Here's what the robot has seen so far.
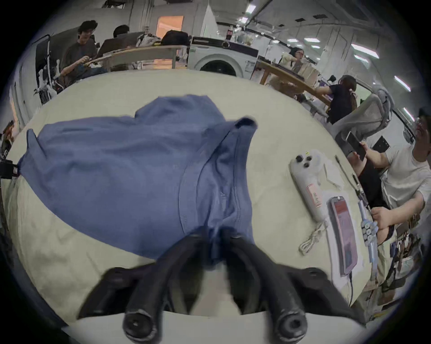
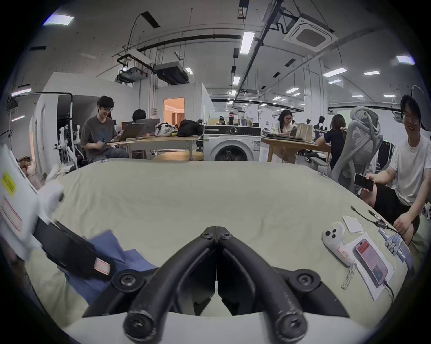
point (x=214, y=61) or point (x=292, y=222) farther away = point (x=214, y=61)
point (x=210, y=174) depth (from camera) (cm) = 68.5
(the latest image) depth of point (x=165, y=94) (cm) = 519.8
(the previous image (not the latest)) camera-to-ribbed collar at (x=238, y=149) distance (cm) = 14.5
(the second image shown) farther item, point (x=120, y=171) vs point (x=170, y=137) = point (x=170, y=137)
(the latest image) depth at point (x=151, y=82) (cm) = 453.0
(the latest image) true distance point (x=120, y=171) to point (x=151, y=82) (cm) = 618.0
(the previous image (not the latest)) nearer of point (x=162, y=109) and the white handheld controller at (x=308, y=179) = white handheld controller at (x=308, y=179)
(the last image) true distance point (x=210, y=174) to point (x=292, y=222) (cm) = 47.0
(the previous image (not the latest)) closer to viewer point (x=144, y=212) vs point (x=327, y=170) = point (x=144, y=212)
